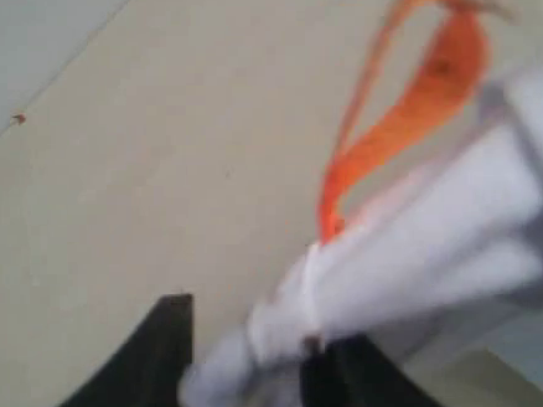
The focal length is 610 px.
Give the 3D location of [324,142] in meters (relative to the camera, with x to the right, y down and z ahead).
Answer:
(0.024, -0.028, 0.275)

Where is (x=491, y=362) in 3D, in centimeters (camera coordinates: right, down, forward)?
(7.9, 5.7, 22.7)

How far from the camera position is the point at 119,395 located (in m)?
0.081

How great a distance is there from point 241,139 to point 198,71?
1.94 inches

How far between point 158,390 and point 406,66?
210 millimetres

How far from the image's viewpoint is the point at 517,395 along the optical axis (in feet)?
0.728

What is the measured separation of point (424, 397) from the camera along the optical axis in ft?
0.273

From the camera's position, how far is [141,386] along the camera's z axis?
0.272 feet

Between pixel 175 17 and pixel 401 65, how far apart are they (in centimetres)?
13.6

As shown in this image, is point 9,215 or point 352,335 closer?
point 352,335

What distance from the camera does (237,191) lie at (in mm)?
294

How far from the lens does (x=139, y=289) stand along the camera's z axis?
314 millimetres

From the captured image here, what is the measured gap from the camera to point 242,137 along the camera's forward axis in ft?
0.976

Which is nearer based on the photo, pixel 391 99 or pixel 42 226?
pixel 391 99

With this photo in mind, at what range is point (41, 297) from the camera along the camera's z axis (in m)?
0.348

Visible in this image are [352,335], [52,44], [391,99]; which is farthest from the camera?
[52,44]

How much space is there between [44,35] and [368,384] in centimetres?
31.7

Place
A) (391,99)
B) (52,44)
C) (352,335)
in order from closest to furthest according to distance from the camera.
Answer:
(352,335)
(391,99)
(52,44)

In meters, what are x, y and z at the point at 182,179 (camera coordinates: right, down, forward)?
(-0.046, -0.012, 0.312)

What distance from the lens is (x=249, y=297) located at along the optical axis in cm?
28.1

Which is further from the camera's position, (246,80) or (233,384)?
(246,80)

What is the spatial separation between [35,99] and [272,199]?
190 millimetres

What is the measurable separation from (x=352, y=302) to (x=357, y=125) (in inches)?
6.97
